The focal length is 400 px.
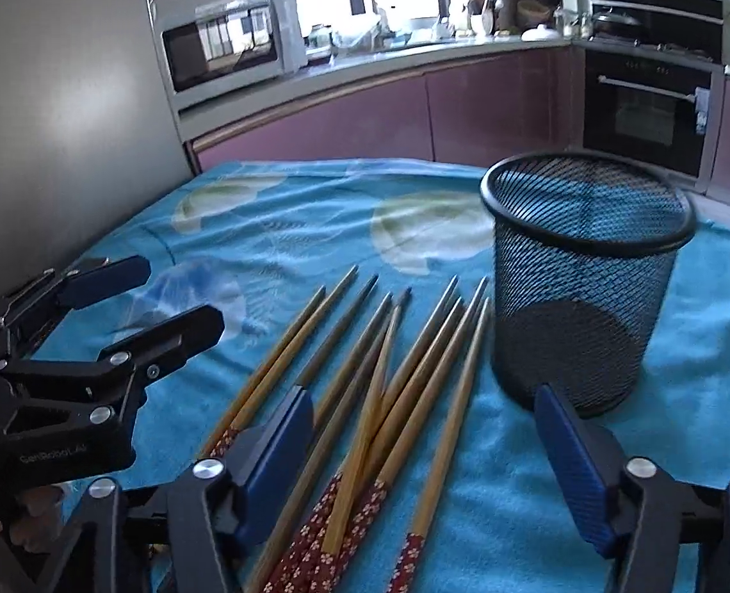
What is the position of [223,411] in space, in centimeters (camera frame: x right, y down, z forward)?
(-8.1, 6.4, 20.6)

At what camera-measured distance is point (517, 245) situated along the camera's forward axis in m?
0.128

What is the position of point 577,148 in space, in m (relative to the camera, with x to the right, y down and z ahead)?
(1.267, -0.909, 2.015)

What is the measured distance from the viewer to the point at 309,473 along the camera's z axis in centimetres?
16.3

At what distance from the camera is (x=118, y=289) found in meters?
0.194

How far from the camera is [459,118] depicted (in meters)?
1.228

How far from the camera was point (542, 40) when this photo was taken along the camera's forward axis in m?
1.424

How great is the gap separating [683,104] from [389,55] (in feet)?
5.417

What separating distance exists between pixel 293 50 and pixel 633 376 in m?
1.047

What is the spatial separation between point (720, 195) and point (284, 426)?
2.456 m

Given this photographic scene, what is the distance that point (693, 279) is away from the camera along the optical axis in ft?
0.660

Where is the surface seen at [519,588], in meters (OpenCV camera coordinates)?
(0.052, 0.108, 0.106)

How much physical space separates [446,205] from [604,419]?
0.234 metres

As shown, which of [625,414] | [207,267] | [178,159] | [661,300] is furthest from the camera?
[178,159]

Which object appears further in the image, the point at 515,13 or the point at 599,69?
the point at 515,13

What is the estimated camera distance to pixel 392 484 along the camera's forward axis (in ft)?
0.507

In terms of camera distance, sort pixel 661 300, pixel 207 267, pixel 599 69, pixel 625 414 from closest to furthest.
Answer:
pixel 661 300, pixel 625 414, pixel 207 267, pixel 599 69

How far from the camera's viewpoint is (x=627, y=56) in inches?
57.38

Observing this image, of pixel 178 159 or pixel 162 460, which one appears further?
pixel 178 159

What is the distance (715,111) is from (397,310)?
7.277ft

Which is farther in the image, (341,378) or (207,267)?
(207,267)

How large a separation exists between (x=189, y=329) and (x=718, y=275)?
0.324 meters

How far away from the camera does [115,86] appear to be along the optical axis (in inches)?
17.53
